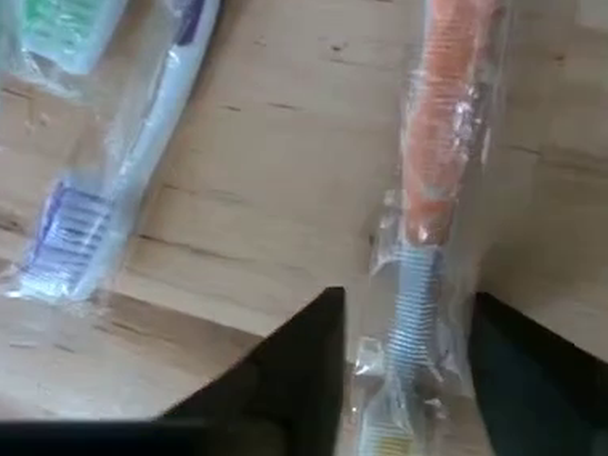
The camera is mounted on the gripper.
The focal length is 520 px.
What left/right and up/down correction puts the wrapped orange-handled toothbrush seen at [448, 111] dead ahead of the jaws (millimeters)?
The end effector points straight at the wrapped orange-handled toothbrush seen at [448, 111] after shifting 3 millimeters right and 43 millimeters up.
How far off is the wrapped orange-handled toothbrush seen at [448, 111] from whoever took this picture (millimeters)?
The distance between the camera and the wrapped orange-handled toothbrush seen at [448, 111] comes out to 89 millimeters.
